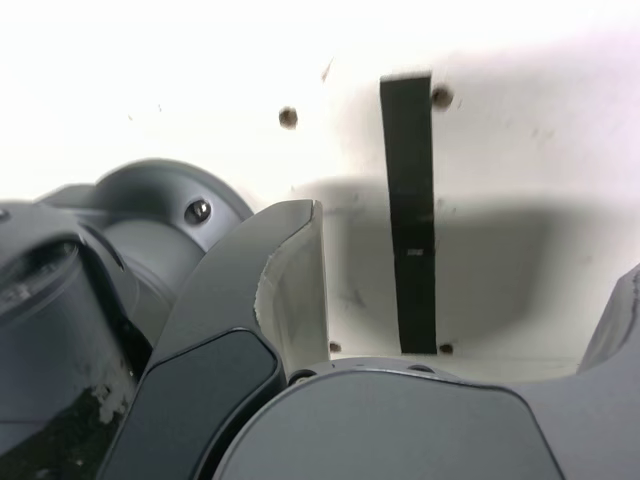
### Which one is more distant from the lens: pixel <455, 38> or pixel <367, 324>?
pixel <367, 324>

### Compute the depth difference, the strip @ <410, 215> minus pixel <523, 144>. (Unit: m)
0.024

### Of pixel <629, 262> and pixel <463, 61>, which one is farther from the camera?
pixel <629, 262>

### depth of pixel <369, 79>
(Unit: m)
0.157

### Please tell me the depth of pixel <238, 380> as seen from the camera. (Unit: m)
0.065

